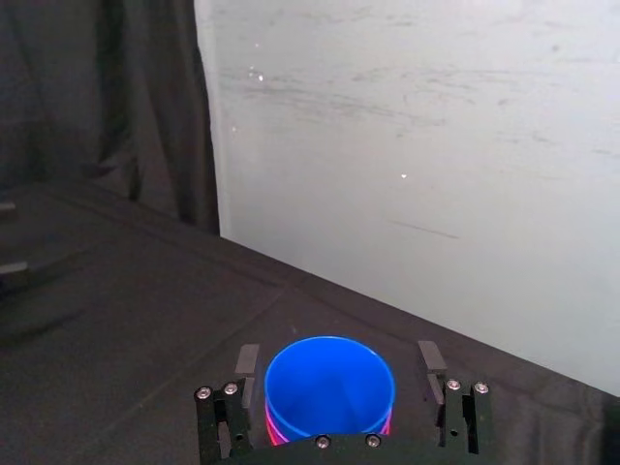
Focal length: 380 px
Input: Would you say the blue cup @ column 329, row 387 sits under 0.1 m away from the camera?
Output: no
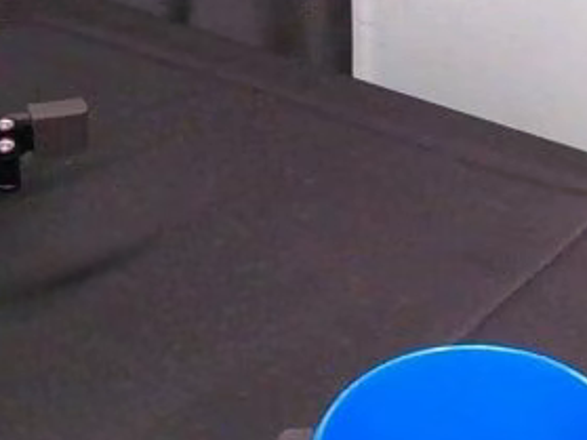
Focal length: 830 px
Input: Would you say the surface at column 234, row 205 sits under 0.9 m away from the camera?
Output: yes
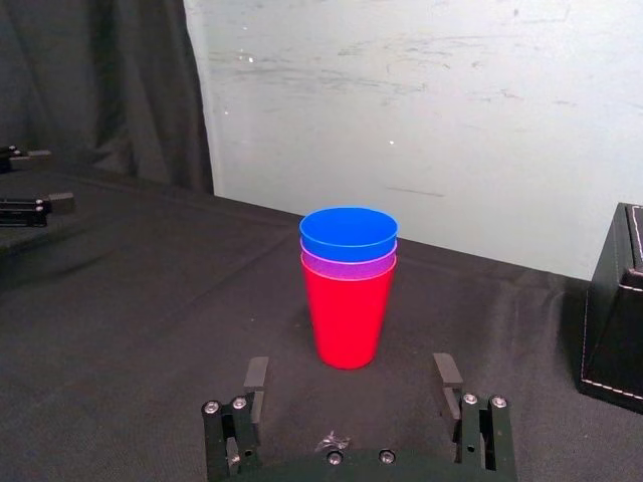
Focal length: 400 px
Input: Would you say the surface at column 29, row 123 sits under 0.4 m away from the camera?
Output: no
